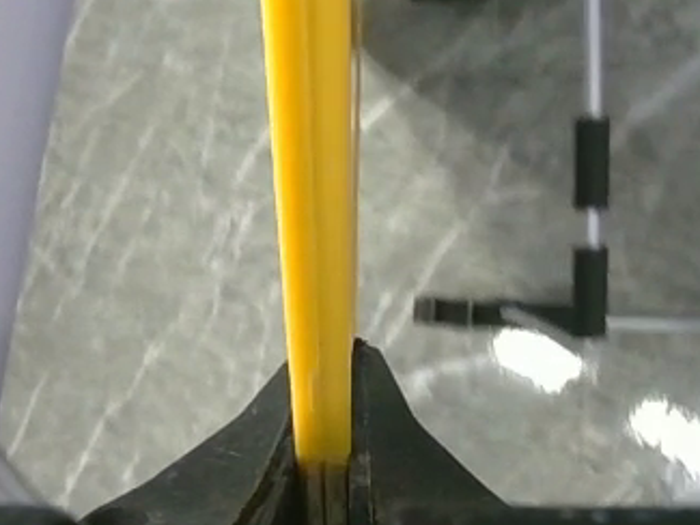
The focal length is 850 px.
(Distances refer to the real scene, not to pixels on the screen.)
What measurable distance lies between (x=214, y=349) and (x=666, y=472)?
280 millimetres

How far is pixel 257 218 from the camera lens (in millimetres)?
485

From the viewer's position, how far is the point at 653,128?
32.5 cm

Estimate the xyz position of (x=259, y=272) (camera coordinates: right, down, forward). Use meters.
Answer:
(-0.051, 0.006, 0.483)

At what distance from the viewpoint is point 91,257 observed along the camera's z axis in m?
0.608

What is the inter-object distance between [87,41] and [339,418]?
0.570m

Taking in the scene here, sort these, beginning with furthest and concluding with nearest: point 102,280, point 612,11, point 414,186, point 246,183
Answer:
point 102,280, point 246,183, point 414,186, point 612,11

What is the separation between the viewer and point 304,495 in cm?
9.5

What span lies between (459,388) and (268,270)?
5.61 inches

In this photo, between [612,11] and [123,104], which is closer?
[612,11]

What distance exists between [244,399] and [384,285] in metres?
0.128

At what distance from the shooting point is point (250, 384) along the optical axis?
48.9cm

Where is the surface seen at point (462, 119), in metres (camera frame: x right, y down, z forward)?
(0.051, -0.066, 0.387)

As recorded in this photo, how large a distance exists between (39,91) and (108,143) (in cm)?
11.3

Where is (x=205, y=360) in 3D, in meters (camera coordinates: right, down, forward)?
(-0.088, 0.060, 0.518)

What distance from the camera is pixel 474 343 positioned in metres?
0.383

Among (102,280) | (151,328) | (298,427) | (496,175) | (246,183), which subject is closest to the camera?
(298,427)

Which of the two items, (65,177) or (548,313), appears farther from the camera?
(65,177)

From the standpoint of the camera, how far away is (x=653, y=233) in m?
0.325

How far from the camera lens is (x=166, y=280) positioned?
1.786 feet

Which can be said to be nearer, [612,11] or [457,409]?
[612,11]

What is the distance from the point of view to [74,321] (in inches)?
24.64

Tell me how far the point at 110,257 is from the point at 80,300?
52mm
